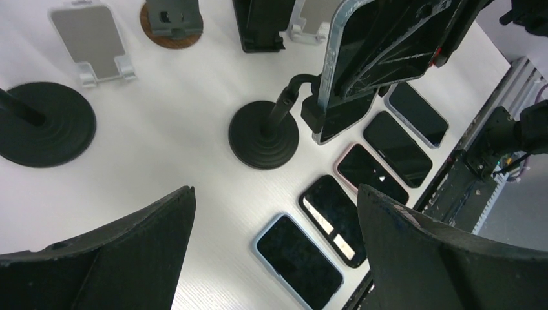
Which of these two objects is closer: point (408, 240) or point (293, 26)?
point (408, 240)

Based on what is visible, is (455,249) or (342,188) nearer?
(455,249)

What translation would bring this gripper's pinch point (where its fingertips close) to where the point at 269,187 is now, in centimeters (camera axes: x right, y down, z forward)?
(-1.2, 3.1, 28.8)

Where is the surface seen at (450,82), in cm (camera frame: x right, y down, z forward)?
(38.2, -16.2, 61.6)

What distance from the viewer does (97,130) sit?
1.237 feet

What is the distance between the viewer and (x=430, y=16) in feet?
0.625

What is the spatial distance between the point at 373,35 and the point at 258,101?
27.3cm

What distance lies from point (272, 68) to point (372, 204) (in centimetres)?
40.1

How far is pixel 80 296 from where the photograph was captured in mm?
63

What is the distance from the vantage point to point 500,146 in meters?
0.583

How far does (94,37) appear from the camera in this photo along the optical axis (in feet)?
1.105

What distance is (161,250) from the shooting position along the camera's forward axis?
106 millimetres

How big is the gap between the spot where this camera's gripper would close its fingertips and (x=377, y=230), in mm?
56

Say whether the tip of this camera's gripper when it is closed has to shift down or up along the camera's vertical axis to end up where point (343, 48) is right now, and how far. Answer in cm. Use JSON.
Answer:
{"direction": "up", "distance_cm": 9.2}

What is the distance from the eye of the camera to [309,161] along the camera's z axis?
0.468 m

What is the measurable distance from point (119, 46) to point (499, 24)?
878 mm

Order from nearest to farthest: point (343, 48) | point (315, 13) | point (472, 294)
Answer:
point (472, 294)
point (343, 48)
point (315, 13)

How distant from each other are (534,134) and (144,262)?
66.6cm

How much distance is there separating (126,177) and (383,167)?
1.382 ft

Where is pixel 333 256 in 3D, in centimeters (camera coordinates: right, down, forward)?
(8.9, 16.2, 44.8)

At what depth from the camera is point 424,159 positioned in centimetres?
53.9

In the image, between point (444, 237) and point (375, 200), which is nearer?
point (444, 237)

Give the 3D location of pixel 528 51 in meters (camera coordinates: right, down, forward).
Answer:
(0.652, -0.272, 0.721)

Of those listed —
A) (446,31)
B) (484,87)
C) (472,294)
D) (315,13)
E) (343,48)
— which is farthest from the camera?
(484,87)

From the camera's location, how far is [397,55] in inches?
8.68

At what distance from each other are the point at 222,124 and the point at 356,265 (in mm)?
311

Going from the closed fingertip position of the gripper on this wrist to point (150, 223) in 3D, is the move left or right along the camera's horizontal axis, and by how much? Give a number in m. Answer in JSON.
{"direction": "left", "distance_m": 0.042}
